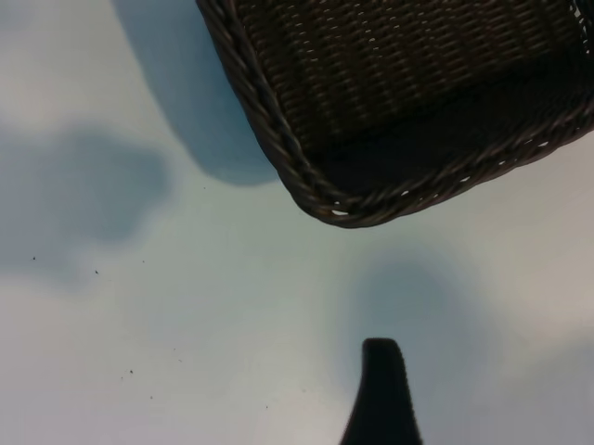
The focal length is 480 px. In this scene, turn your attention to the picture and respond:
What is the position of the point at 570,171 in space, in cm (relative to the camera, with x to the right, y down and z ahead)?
(20.7, -3.1, 37.7)

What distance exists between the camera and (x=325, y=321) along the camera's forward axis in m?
0.315

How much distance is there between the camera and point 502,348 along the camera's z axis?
0.346 meters

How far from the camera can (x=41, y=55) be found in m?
0.289

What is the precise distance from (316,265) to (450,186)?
11.2 centimetres

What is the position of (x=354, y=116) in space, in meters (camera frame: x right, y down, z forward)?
(0.034, -0.063, 0.319)

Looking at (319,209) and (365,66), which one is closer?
(319,209)

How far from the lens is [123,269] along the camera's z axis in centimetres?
28.8

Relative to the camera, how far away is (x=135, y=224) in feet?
0.959

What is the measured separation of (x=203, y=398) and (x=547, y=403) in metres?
0.244

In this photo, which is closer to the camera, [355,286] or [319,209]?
[319,209]

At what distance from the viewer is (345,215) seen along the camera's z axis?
0.229 metres

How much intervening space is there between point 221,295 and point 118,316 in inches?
2.38

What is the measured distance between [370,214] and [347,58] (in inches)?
5.38

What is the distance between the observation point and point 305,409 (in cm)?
30.6

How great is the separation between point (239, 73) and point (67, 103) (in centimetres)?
12.6

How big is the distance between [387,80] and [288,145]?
0.421ft

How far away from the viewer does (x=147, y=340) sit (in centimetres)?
28.7

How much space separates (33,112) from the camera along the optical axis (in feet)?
0.934

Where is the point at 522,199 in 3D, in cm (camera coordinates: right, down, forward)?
(16.5, -0.8, 36.4)
